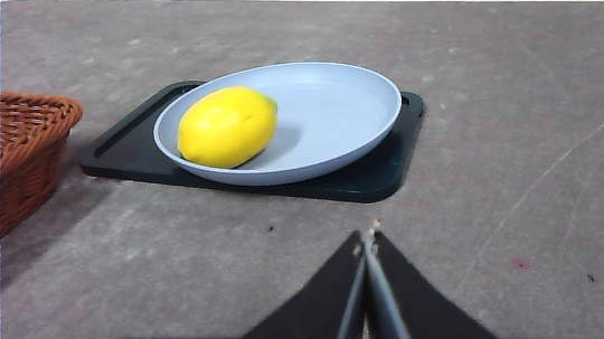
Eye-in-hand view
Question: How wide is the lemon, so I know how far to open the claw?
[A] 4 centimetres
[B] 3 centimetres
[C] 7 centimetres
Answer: C

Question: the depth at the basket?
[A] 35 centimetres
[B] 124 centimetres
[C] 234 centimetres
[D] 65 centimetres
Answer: A

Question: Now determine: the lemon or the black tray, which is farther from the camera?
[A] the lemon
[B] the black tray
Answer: B

